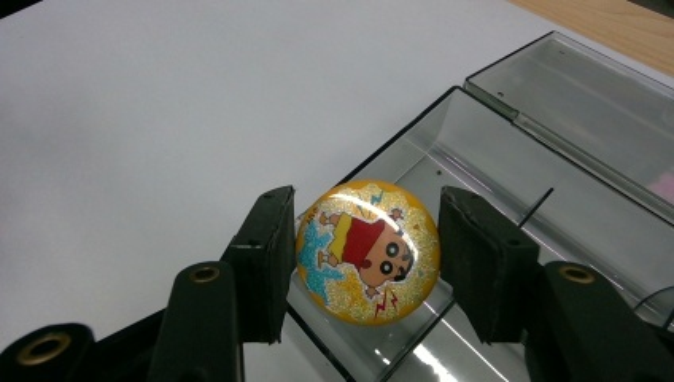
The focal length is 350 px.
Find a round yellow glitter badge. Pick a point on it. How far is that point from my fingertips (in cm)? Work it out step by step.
Where the fingertips would meet: at (363, 210), depth ≈ 11.2 cm
Round yellow glitter badge: at (367, 242), depth ≈ 9.1 cm
Forward = object depth − fingertip depth = 9.1 − 11.2 = -2.1 cm
Right of the fingertips ≈ -0.1 cm
Down from the fingertips ≈ 0.7 cm
Total distance = √(forward² + right² + down²) = √((-2.1)² + (-0.1)² + 0.7²) = 2.2 cm
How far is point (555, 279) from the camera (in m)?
0.064
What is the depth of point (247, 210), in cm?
18.5
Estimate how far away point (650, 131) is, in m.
0.198
